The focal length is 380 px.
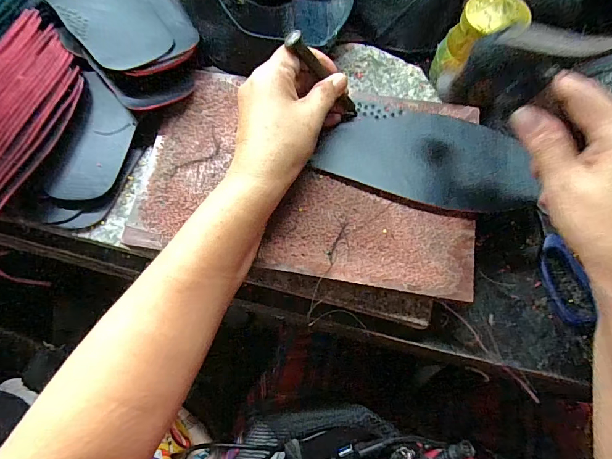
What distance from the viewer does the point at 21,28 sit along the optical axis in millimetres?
373

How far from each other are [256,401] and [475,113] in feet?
1.436

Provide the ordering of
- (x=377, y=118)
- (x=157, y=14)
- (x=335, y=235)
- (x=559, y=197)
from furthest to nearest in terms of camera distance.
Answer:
(x=157, y=14) → (x=377, y=118) → (x=335, y=235) → (x=559, y=197)

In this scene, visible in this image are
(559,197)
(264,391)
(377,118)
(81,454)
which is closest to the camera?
(81,454)

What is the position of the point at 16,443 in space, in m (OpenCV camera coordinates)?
(-0.155, 0.115, 0.206)

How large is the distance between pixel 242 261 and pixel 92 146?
7.28 inches

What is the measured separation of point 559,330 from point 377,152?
21.1 centimetres

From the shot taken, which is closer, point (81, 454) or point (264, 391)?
point (81, 454)

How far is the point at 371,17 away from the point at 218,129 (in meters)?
0.204

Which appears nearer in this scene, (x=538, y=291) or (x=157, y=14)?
(x=538, y=291)

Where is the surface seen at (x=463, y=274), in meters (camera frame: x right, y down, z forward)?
(0.121, 0.035, 0.294)

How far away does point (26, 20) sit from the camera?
0.380 metres

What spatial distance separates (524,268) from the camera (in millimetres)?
335

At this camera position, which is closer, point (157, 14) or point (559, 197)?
point (559, 197)

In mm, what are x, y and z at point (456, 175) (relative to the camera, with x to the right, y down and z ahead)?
(126, -45, 322)

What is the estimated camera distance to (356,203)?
12.46 inches

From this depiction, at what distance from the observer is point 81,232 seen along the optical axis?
328 millimetres

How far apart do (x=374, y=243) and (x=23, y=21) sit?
0.407 metres

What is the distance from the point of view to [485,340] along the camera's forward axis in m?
0.315

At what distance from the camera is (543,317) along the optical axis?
320mm

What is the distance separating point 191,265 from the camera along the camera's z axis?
0.245 m

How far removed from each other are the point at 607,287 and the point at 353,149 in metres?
0.202

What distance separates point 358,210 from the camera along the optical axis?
12.37 inches
